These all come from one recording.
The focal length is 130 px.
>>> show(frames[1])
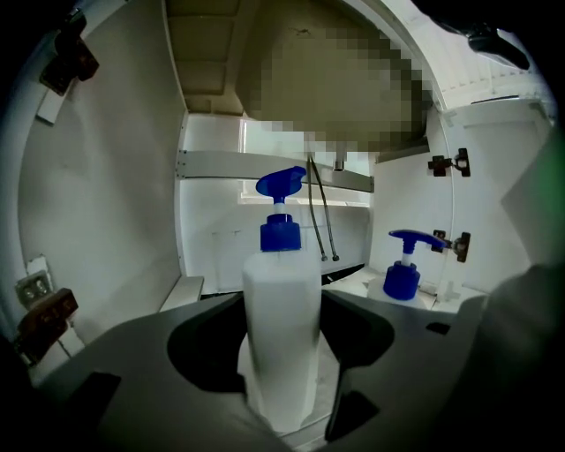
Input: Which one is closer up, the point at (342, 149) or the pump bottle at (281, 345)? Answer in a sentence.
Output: The pump bottle at (281, 345) is closest.
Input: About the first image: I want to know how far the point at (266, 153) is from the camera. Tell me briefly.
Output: 455 millimetres, roughly.
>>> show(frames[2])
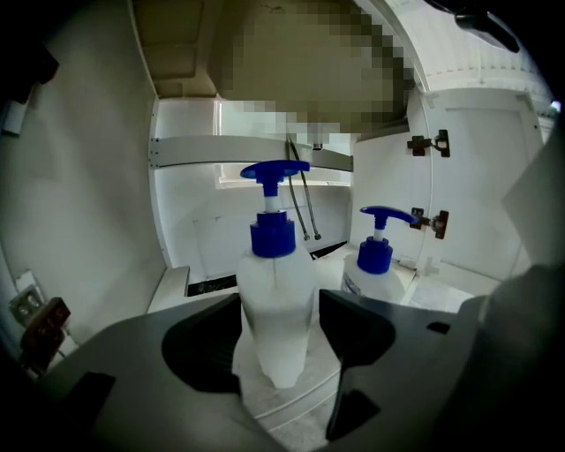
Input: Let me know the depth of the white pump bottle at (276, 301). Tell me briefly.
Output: About 61 millimetres.
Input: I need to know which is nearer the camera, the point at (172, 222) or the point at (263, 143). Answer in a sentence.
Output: The point at (172, 222) is closest.
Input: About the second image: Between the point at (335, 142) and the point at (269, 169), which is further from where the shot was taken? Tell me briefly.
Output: Farther: the point at (335, 142)
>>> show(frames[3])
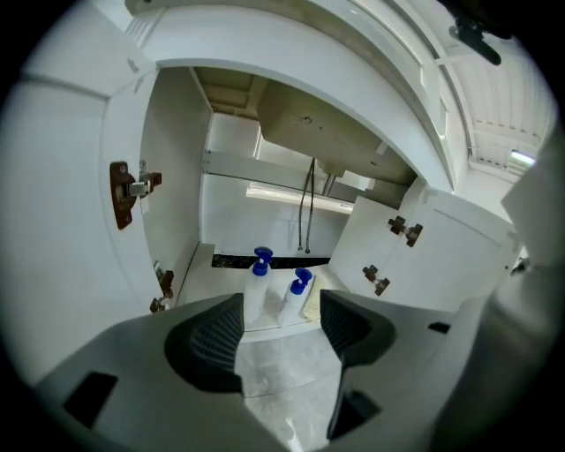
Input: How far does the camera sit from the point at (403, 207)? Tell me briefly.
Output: Depth: 302 millimetres.
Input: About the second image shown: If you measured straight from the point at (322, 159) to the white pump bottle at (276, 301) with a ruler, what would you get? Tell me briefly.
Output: Somewhere around 597 millimetres.
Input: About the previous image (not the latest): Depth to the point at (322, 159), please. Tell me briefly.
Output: Depth: 528 millimetres.
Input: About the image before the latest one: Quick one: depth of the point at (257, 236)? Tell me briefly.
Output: Looks like 77 millimetres.
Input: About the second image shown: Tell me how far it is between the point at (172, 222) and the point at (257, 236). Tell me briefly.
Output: Close to 406 millimetres.
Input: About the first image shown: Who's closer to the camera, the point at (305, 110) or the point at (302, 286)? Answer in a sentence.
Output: The point at (302, 286) is the nearer one.
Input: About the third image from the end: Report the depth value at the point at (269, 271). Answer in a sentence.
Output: It's 70 millimetres away.
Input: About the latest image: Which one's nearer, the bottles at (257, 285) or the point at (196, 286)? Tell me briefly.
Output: The bottles at (257, 285), I think.
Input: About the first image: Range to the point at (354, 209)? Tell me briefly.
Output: Estimated at 631 millimetres.
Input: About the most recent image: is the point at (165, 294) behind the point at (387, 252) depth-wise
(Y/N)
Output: N
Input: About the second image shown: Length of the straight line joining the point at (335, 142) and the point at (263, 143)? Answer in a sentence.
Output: I'd say 410 millimetres.
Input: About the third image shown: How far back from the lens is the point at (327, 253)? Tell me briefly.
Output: Around 876 millimetres.
